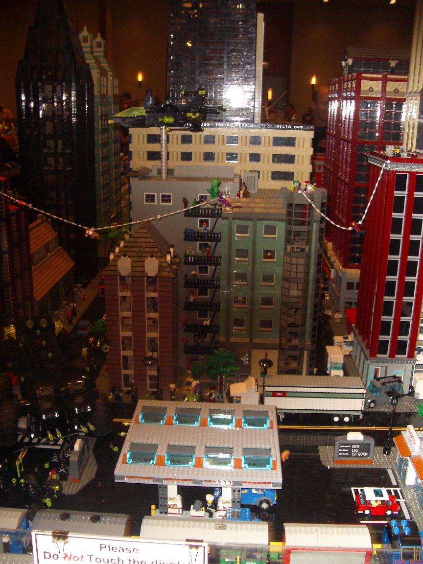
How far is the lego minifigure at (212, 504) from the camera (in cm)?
105.5
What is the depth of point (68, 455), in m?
1.171
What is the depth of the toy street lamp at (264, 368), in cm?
136.9
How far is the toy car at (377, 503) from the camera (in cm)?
107.2
